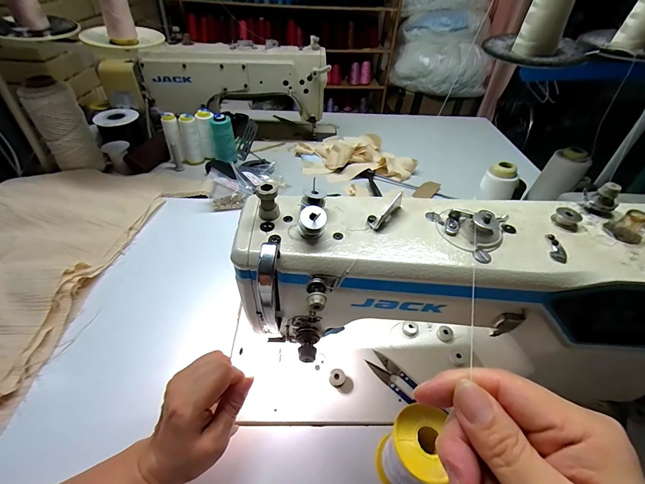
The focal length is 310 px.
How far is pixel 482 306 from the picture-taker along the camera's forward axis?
25.3 centimetres

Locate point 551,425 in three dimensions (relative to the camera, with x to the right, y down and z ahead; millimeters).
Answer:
(105, 84, 142)

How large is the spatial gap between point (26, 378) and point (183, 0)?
1502 mm

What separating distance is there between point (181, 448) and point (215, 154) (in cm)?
63.2

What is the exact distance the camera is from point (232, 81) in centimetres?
74.1

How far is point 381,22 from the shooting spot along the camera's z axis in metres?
1.479

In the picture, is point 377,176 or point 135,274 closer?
point 135,274

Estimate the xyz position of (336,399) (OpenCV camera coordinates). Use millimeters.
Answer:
(17, 190, 373)

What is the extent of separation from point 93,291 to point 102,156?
42.5cm

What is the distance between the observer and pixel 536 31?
1.281ft

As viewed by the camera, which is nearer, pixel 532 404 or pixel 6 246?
pixel 532 404

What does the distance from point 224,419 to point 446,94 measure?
1.561 meters

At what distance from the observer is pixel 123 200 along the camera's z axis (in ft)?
2.106

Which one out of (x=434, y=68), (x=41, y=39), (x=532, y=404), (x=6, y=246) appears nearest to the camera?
(x=532, y=404)

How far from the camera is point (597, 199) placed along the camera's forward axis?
0.281 m

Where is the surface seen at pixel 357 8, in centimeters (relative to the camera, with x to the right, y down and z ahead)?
(15.1, -101.3, 134.1)

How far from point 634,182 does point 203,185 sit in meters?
1.377

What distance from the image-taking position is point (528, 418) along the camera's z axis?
0.485 feet

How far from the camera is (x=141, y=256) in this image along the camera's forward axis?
0.539m

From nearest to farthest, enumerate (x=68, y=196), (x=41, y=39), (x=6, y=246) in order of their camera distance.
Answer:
1. (x=41, y=39)
2. (x=6, y=246)
3. (x=68, y=196)

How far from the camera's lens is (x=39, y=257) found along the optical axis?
0.548 metres

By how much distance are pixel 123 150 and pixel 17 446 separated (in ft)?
1.972

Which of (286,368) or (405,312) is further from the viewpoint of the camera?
(286,368)
